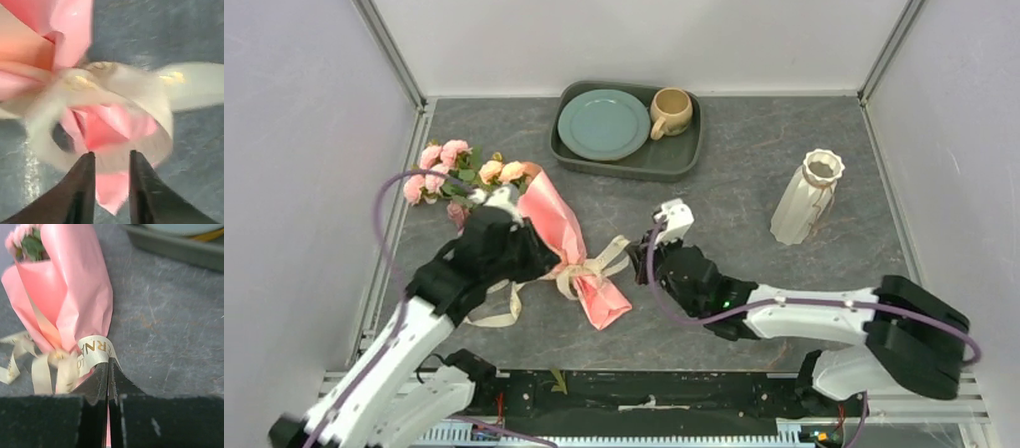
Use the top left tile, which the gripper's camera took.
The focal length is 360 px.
- depth at the ribbon at (119, 90) (inches): 8.2
- 3D dist the ribbon at (119, 90) to the point at (34, 176) (inches): 5.2
- camera-nearest of the point at (34, 176) and the point at (24, 114): point at (24, 114)
